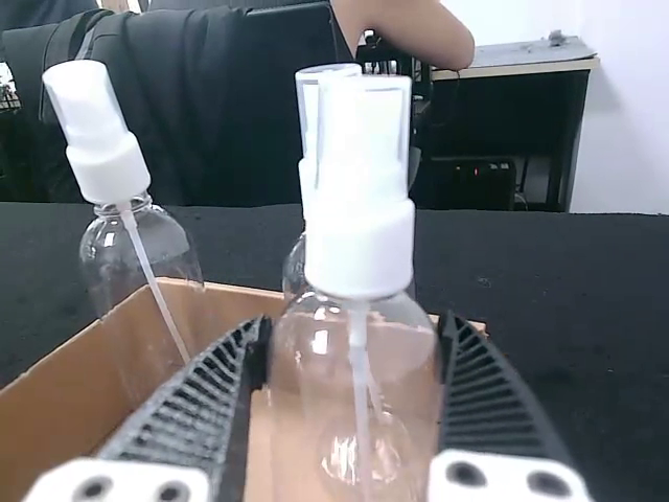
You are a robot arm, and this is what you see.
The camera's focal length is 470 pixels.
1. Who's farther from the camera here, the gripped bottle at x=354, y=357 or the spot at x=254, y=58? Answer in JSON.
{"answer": "spot at x=254, y=58"}
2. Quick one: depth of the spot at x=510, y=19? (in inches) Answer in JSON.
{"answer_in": 66.0}
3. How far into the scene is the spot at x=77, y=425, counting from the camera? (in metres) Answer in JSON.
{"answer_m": 0.192}
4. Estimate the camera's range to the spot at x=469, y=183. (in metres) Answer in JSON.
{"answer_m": 1.553}
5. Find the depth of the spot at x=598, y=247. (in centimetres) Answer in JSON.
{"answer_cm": 27.8}
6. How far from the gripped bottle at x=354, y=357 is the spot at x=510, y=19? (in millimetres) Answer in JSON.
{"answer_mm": 1883}
